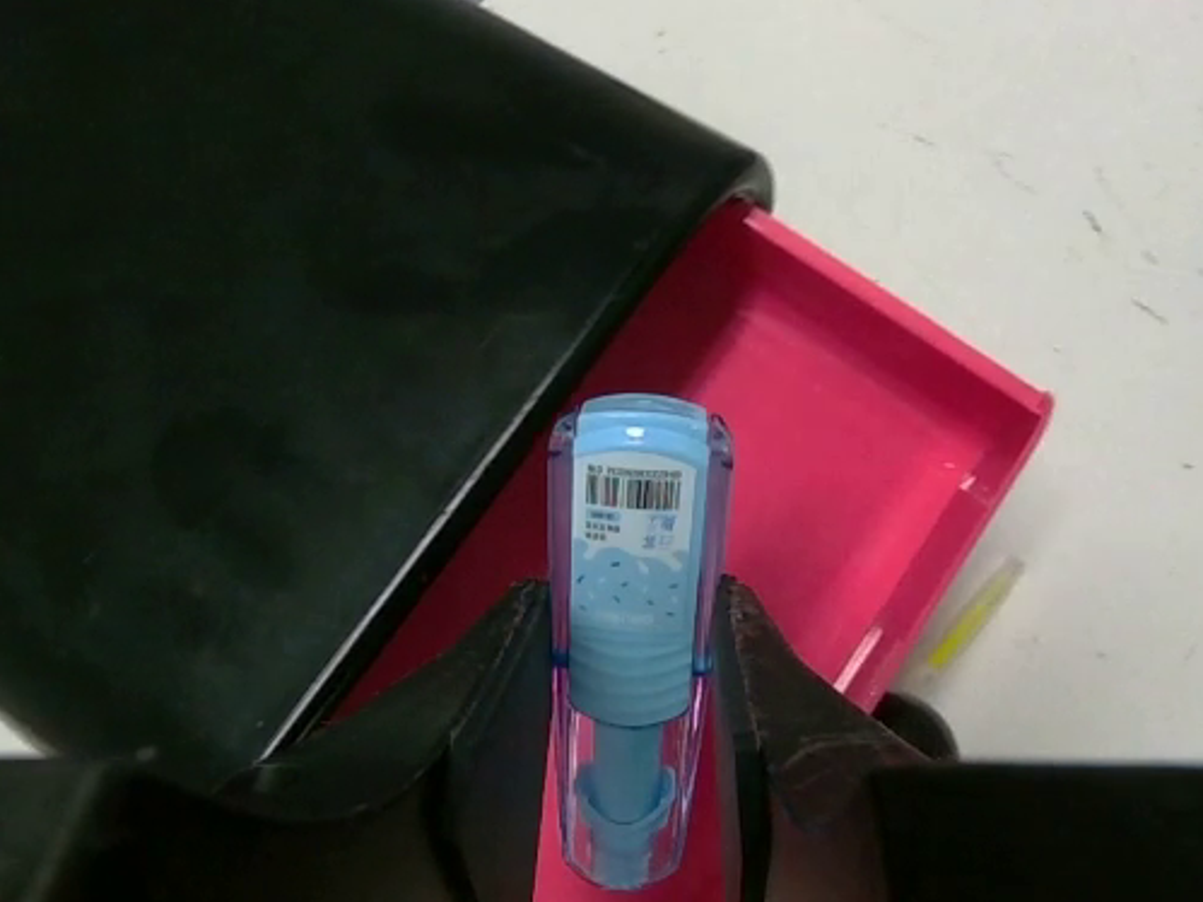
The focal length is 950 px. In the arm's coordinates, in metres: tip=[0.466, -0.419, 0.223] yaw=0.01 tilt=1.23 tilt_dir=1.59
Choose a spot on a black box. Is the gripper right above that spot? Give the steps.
Black box: at (230, 324)
Spot straight below the gripper: (634, 605)
Gap right in the image ≈ -0.084 m
Gap up in the image ≈ 0.063 m
Image right, in the arm's axes = (cos(yaw), sin(yaw)) = (cos(0.01), sin(0.01)) = (1.000, 0.010)
Image up, in the arm's axes = (-sin(yaw), cos(yaw)) = (-0.010, 1.000)
Move = gap right × image right + gap up × image up = -0.084 × (1.000, 0.010) + 0.063 × (-0.010, 1.000) = (-0.085, 0.062) m
Goal = tip + move = (0.466, -0.419) + (-0.085, 0.062) = (0.381, -0.357) m
Length of the move = √((-0.085)² + 0.062²) = 0.105 m
Lined up (within 0.02 m)? 0.105 ≥ 0.02, so no
